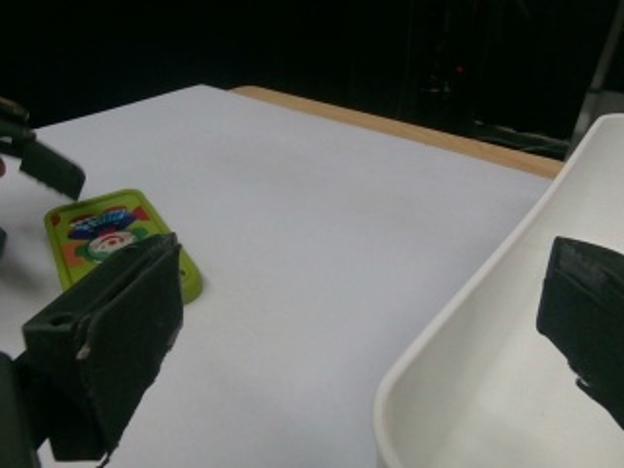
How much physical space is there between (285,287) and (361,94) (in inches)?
58.34

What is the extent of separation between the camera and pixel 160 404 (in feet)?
0.671

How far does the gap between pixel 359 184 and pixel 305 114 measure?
21.0 cm

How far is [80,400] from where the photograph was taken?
0.064m

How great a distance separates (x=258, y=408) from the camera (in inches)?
7.94

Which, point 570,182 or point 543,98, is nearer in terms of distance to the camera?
point 570,182

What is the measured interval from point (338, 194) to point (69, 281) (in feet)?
0.709

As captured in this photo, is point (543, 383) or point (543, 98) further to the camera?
point (543, 98)

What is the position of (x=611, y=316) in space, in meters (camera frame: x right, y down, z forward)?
(0.051, 0.014, 0.072)

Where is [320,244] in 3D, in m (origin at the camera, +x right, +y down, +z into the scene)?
(0.007, 0.008, 0.311)

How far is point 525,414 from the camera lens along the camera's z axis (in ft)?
0.631

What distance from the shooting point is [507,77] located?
199.0 cm

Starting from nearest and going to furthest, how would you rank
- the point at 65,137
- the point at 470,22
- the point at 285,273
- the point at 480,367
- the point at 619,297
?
the point at 619,297
the point at 480,367
the point at 285,273
the point at 65,137
the point at 470,22

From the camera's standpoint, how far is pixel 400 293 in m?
0.266

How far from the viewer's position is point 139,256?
0.083 meters

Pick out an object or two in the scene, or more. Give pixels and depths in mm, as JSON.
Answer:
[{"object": "case", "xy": [104, 229], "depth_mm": 314}]

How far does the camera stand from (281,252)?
0.995 ft

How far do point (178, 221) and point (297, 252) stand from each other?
0.348 feet
